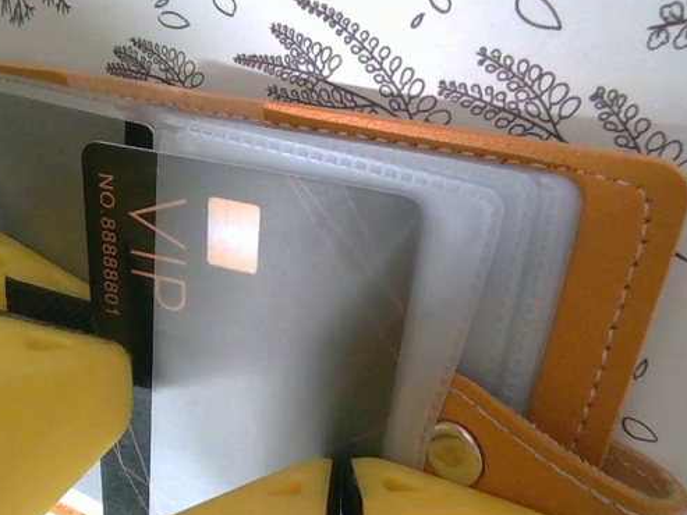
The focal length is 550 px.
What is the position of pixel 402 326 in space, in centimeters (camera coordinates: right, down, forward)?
(0.8, 1.0, 7.7)

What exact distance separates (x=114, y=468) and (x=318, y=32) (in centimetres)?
9.0

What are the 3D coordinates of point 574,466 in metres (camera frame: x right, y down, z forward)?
(0.030, 0.027, 0.068)

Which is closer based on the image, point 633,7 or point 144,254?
point 633,7

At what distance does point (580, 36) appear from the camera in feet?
0.229

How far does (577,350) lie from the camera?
72 millimetres

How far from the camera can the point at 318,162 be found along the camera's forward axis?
7.6cm

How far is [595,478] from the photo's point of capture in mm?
67

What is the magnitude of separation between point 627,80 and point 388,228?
35 millimetres

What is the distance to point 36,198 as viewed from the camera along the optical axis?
0.339 feet

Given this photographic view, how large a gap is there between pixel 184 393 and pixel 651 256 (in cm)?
7.5

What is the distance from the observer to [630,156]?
6.6cm

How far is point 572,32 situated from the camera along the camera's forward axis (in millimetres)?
70

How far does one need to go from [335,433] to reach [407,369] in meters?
0.018

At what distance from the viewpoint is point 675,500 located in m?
0.069

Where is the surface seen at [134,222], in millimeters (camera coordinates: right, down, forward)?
(-33, -6, 86)

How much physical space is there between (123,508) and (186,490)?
19mm

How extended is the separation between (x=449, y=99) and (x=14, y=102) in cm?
7.9

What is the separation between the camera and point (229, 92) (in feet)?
0.297
